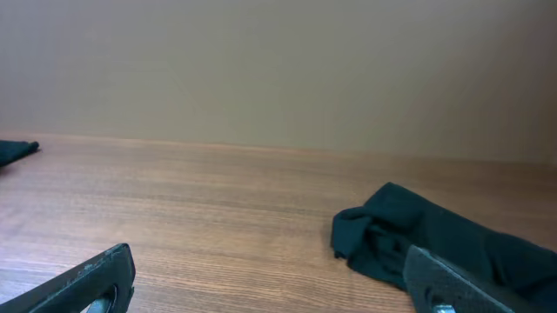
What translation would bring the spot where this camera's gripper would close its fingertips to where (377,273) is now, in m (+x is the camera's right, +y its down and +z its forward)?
(0.114, 0.098, 0.220)

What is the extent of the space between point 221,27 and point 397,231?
0.46 metres

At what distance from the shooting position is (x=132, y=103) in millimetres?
621

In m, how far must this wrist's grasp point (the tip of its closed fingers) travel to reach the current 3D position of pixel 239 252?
0.27

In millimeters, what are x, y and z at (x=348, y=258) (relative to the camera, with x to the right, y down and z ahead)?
(84, 119, 326)

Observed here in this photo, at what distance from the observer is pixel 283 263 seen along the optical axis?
33.3cm

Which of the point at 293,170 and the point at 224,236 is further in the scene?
the point at 293,170

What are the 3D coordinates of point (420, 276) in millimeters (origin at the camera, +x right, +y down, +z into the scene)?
(45, 37, 86)

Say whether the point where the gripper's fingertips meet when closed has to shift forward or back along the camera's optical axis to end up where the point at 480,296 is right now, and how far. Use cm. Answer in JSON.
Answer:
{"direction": "back", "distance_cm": 3.2}

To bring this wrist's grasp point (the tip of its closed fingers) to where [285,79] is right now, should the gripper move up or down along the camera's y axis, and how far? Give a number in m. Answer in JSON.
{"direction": "up", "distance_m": 0.186}

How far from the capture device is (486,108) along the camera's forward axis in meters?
0.55

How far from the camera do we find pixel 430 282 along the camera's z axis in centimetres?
8.1

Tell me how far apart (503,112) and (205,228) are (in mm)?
594

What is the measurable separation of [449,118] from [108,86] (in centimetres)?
72.0

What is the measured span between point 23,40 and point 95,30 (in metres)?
0.17

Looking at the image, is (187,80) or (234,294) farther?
(187,80)

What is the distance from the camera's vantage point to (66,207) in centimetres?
42.0

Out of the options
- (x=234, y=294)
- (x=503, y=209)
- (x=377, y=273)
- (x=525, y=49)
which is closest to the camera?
(x=234, y=294)

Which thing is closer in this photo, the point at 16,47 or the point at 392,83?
the point at 392,83

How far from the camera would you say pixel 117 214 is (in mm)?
408

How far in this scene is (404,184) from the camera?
1.633ft

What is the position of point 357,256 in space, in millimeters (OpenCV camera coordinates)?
(95, 117, 328)

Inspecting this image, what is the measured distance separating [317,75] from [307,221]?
0.29m

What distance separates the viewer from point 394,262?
1.038 feet

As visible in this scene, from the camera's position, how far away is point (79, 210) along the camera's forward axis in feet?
1.35

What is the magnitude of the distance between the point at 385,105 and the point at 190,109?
0.41 m

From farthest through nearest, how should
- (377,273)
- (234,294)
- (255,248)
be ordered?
(255,248) → (377,273) → (234,294)
